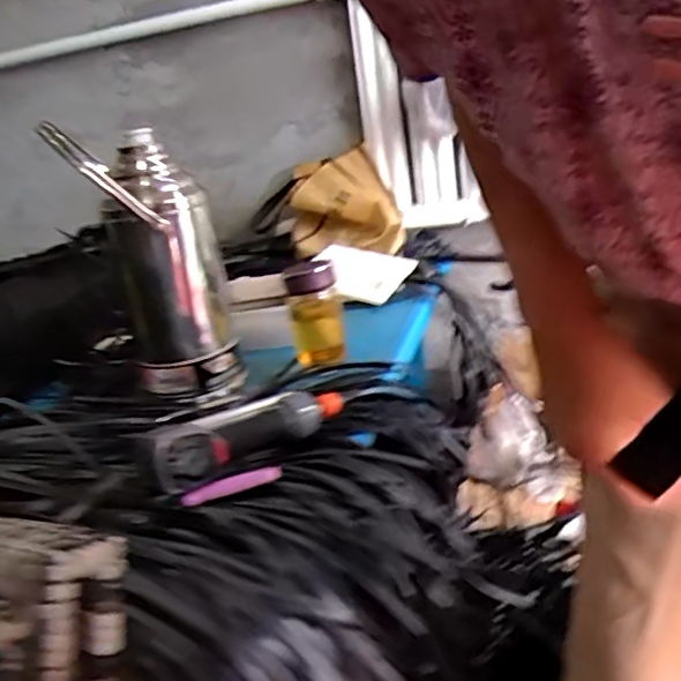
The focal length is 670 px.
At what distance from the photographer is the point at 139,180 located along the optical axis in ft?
2.935

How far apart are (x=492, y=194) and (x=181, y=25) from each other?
139.2 centimetres

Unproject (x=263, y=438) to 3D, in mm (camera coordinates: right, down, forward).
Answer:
(-84, 107, 741)

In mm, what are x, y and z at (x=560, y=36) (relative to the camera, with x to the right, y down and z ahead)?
(70, -96, 213)

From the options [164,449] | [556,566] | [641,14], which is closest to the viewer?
[641,14]

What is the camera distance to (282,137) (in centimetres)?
154.5

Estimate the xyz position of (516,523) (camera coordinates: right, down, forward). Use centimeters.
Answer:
(32.4, 33.6, 123.9)

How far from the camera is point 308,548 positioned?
1.982 feet

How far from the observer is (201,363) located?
3.096 ft

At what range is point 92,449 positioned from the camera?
31.68 inches

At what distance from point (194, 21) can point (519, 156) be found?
155.8 centimetres

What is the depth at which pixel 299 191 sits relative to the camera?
137.6 cm

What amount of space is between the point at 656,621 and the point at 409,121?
3.925 feet

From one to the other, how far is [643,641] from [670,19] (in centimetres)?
39.9

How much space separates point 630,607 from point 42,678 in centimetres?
37.4

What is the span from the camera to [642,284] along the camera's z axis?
0.906 feet

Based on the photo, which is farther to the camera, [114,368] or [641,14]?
[114,368]

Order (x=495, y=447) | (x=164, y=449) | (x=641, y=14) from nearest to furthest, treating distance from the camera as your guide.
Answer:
(x=641, y=14) → (x=164, y=449) → (x=495, y=447)

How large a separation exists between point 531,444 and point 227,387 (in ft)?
2.144

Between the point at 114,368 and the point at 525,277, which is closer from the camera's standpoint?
the point at 525,277

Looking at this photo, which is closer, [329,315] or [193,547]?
[193,547]

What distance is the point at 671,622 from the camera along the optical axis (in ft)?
1.416

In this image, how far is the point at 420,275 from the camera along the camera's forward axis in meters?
1.313
